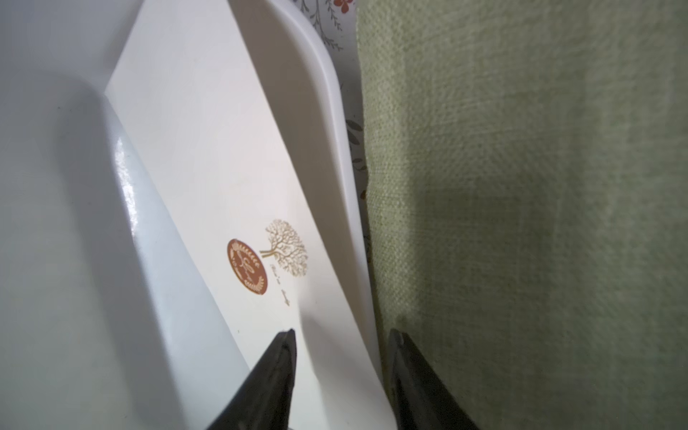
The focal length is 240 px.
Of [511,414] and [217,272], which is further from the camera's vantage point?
[217,272]

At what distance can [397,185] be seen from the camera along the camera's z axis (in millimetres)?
101

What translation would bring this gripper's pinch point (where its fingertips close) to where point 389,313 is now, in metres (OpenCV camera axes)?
(0.022, -0.006, 0.017)

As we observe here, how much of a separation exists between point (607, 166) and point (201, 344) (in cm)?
21.1

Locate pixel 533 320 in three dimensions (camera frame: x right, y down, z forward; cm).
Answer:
(6.6, 3.5, 8.2)

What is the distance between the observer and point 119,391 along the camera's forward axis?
14.2 centimetres

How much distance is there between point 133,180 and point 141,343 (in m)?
0.093

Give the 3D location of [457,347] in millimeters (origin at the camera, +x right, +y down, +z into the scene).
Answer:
(45, 49, 93)

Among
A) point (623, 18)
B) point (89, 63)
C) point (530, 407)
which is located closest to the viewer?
point (623, 18)

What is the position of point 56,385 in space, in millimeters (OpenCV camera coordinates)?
(-143, 82, 121)

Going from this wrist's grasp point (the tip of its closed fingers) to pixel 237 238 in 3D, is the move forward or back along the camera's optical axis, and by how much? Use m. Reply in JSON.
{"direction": "forward", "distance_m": 0.024}

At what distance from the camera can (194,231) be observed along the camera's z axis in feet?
0.444

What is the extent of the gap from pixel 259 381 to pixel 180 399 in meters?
0.141

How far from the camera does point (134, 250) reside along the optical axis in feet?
0.464

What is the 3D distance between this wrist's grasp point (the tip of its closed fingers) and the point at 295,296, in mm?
32

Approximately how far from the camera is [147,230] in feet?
0.463

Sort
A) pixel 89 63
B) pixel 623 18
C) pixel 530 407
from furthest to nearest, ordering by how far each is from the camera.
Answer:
pixel 89 63
pixel 530 407
pixel 623 18

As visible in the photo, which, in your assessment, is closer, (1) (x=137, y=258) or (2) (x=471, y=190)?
(2) (x=471, y=190)

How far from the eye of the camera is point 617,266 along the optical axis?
0.243ft

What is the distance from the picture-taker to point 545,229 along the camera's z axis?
77 millimetres

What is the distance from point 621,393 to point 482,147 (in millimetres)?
89

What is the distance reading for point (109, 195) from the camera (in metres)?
0.134

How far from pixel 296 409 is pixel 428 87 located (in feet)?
0.514

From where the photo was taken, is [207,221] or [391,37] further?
[207,221]

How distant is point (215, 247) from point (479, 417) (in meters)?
0.140

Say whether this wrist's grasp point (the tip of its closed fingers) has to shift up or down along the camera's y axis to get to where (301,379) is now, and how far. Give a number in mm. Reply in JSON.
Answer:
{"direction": "down", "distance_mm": 30}

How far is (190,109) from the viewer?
0.340ft
